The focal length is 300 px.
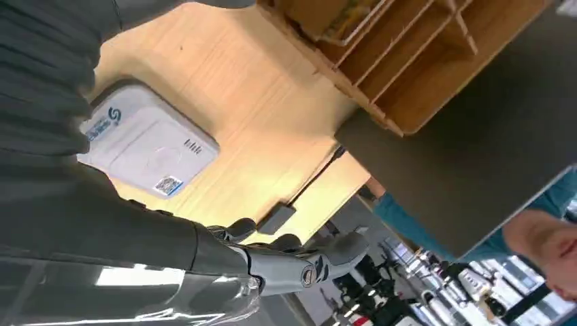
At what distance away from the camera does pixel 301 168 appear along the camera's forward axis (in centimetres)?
50.0

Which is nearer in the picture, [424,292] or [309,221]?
[309,221]

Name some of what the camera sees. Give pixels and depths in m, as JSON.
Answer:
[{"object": "white card reader", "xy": [145, 140], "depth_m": 0.265}, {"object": "printed card", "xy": [344, 23], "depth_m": 0.210}]

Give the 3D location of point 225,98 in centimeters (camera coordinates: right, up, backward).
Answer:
(-6.8, 7.2, -31.4)

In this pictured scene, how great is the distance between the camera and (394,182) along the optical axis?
36.3cm

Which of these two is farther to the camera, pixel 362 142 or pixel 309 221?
pixel 309 221

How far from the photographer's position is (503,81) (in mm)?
321

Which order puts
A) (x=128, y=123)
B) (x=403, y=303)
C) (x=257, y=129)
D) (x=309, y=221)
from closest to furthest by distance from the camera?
(x=128, y=123) < (x=257, y=129) < (x=309, y=221) < (x=403, y=303)

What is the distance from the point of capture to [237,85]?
0.31 metres

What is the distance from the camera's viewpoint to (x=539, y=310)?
4.73 meters

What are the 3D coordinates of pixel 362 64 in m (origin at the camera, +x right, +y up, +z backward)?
(0.063, 0.088, -0.254)

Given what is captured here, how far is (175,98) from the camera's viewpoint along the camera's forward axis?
0.28 metres

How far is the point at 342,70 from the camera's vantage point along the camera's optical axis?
263 mm

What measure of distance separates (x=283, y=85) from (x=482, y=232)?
10.23 inches

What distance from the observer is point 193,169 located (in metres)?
0.32

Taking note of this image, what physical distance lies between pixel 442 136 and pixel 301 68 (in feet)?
0.60

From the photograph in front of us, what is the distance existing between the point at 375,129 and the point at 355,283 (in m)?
2.07

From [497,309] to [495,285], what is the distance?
26.8 cm
